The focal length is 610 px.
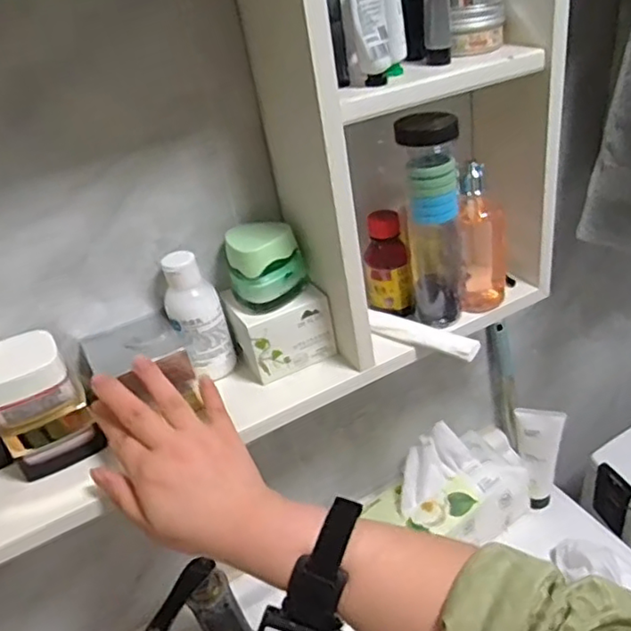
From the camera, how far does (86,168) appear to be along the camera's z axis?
1.595ft

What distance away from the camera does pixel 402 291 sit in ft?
1.922

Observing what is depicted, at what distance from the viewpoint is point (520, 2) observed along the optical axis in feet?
1.644

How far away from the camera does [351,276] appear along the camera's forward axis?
0.491 metres

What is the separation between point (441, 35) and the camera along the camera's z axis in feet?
1.567

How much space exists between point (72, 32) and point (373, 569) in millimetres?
410

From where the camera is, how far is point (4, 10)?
419 mm

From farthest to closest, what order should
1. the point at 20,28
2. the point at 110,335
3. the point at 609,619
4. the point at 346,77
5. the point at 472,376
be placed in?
the point at 472,376 > the point at 110,335 > the point at 346,77 > the point at 20,28 > the point at 609,619

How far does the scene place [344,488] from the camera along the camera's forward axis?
0.770 meters

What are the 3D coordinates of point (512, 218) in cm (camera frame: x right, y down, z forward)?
(20.5, -9.8, 60.8)

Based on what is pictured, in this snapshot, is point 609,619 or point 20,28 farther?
point 20,28

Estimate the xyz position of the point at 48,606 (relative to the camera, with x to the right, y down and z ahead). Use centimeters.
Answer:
(-27.3, 30.6, 66.1)

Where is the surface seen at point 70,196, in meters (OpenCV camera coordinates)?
(-0.179, -0.088, 0.490)

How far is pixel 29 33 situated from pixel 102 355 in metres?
0.229

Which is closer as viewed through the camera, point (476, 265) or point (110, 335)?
point (110, 335)

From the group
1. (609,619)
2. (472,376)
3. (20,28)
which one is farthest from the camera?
(472,376)

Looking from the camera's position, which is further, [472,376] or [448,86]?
[472,376]

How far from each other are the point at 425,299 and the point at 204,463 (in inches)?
10.12

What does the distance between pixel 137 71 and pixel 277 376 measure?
0.262 m

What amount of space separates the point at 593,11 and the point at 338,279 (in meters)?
0.462

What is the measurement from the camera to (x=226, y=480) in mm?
437

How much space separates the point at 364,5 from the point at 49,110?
0.230 m

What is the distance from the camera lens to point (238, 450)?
1.529ft
